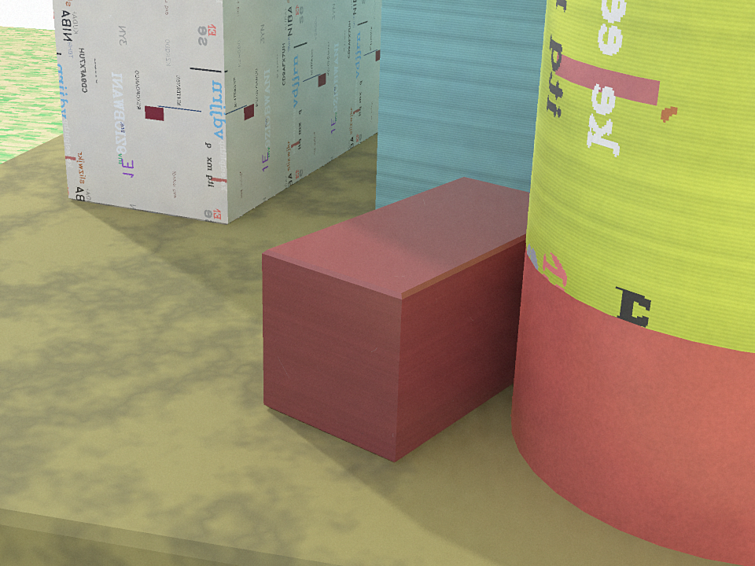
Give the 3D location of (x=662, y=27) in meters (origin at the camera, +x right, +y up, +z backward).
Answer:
(0.043, 0.039, -0.161)

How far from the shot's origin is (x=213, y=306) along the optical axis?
0.280m

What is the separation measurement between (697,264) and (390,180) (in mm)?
170

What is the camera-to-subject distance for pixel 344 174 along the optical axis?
396 mm

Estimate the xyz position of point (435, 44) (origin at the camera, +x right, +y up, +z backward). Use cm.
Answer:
(1.7, 6.9, -30.7)

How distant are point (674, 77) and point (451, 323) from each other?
71 mm

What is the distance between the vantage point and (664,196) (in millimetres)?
168

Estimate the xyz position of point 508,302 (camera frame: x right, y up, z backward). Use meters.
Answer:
(0.028, -0.004, -0.230)

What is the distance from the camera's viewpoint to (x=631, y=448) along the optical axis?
18.6cm

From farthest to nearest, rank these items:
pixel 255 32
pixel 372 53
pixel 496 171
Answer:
pixel 372 53 > pixel 255 32 > pixel 496 171

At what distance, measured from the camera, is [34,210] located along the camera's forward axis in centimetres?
34.7

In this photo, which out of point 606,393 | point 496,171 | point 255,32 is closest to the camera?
point 606,393

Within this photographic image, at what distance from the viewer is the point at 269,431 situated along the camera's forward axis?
0.221 meters

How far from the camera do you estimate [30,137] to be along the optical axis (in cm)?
335.9

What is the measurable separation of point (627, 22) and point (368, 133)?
11.05 inches

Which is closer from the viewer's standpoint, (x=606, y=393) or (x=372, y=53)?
(x=606, y=393)

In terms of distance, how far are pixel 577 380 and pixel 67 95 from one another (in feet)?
0.715

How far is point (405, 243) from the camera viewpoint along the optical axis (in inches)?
8.75

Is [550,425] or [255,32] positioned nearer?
[550,425]

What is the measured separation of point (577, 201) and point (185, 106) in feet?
0.583

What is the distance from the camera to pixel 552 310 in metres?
0.195
